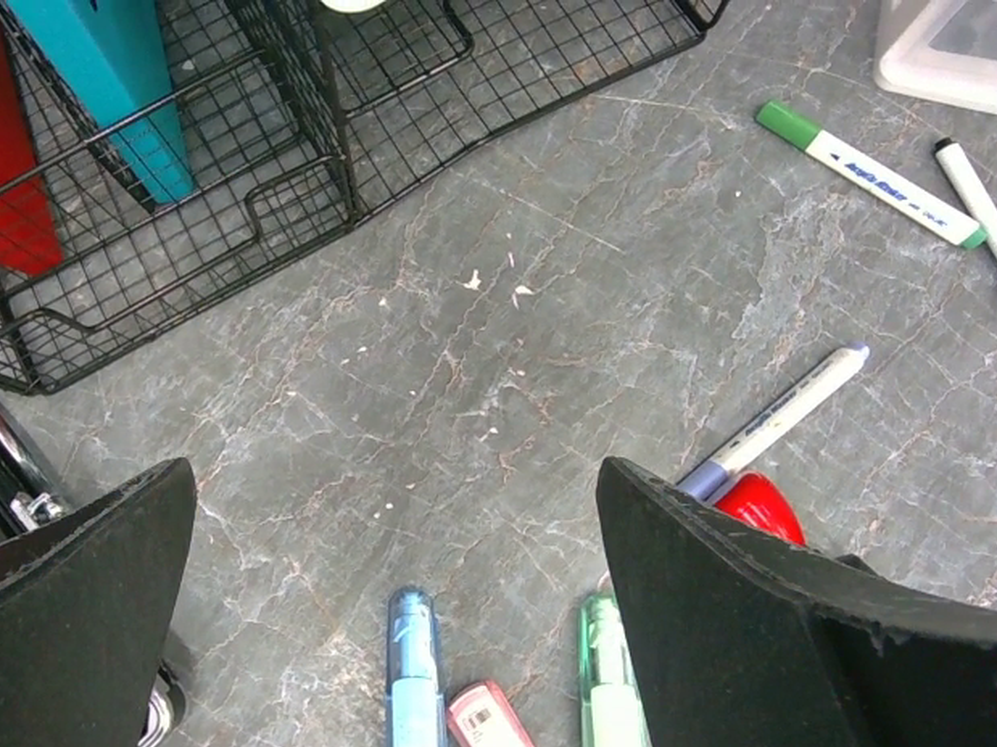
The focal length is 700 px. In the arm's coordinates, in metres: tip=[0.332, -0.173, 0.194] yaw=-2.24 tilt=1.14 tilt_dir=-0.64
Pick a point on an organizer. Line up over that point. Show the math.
Organizer: at (334, 103)
Going straight down, the gripper lands at: (425, 528)
Offset right in the image ≈ -0.029 m
Offset up in the image ≈ 0.154 m
Image right, in the arm's axes = (cos(yaw), sin(yaw)) = (cos(-2.24), sin(-2.24)) = (-0.620, -0.784)
Image up, in the arm's axes = (-sin(yaw), cos(yaw)) = (0.784, -0.620)
Move = offset right * image right + offset up * image up = -0.029 * (-0.620, -0.784) + 0.154 * (0.784, -0.620) = (0.139, -0.073) m
Target = tip + move = (0.332, -0.173) + (0.139, -0.073) = (0.471, -0.246) m
Length of the move = sqrt(0.139^2 + (-0.073)^2) = 0.157 m
Lined up before the move (within 0.02 m)? 0.157 >= 0.02, so no
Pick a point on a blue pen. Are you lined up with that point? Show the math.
Blue pen: at (419, 685)
Going straight down, the gripper lands at: (425, 528)
Offset right in the image ≈ -0.003 m
Offset up in the image ≈ -0.067 m
Image right, in the arm's axes = (cos(yaw), sin(yaw)) = (cos(-2.24), sin(-2.24)) = (-0.620, -0.784)
Image up, in the arm's axes = (-sin(yaw), cos(yaw)) = (0.784, -0.620)
Move = offset right * image right + offset up * image up = -0.003 * (-0.620, -0.784) + (-0.067) * (0.784, -0.620) = (-0.051, 0.044) m
Target = tip + move = (0.332, -0.173) + (-0.051, 0.044) = (0.281, -0.129) m
Length of the move = sqrt((-0.051)^2 + 0.044^2) = 0.067 m
Lined up (within 0.02 m)? 0.067 >= 0.02, so no
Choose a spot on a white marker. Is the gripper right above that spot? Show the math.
White marker: at (841, 366)
Going straight down, the gripper lands at: (425, 528)
Offset right in the image ≈ 0.196 m
Offset up in the image ≈ 0.071 m
Image right, in the arm's axes = (cos(yaw), sin(yaw)) = (cos(-2.24), sin(-2.24)) = (-0.620, -0.784)
Image up, in the arm's axes = (-sin(yaw), cos(yaw)) = (0.784, -0.620)
Move = offset right * image right + offset up * image up = 0.196 * (-0.620, -0.784) + 0.071 * (0.784, -0.620) = (-0.066, -0.198) m
Target = tip + move = (0.332, -0.173) + (-0.066, -0.198) = (0.266, -0.371) m
Length of the move = sqrt((-0.066)^2 + (-0.198)^2) = 0.209 m
Lined up (within 0.02 m)? 0.209 >= 0.02, so no
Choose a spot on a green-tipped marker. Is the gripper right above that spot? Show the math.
Green-tipped marker: at (793, 127)
Going straight down, the gripper lands at: (425, 528)
Offset right in the image ≈ 0.192 m
Offset up in the image ≈ 0.197 m
Image right, in the arm's axes = (cos(yaw), sin(yaw)) = (cos(-2.24), sin(-2.24)) = (-0.620, -0.784)
Image up, in the arm's axes = (-sin(yaw), cos(yaw)) = (0.784, -0.620)
Move = offset right * image right + offset up * image up = 0.192 * (-0.620, -0.784) + 0.197 * (0.784, -0.620) = (0.035, -0.273) m
Target = tip + move = (0.332, -0.173) + (0.035, -0.273) = (0.367, -0.446) m
Length of the move = sqrt(0.035^2 + (-0.273)^2) = 0.275 m
Lined up (within 0.02 m)? 0.275 >= 0.02, so no
